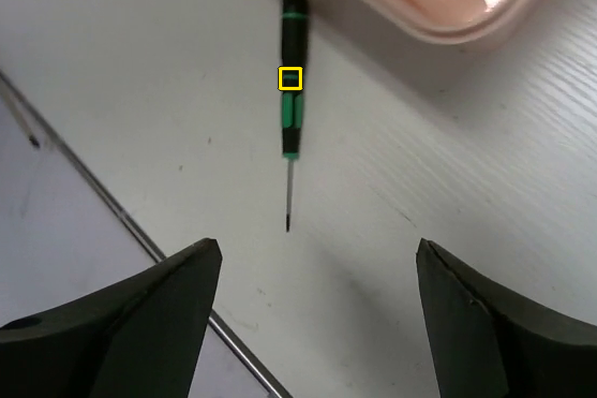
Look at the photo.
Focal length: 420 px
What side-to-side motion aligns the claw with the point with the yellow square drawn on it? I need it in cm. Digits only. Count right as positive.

-2.2

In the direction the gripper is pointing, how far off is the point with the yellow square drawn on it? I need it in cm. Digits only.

14.2

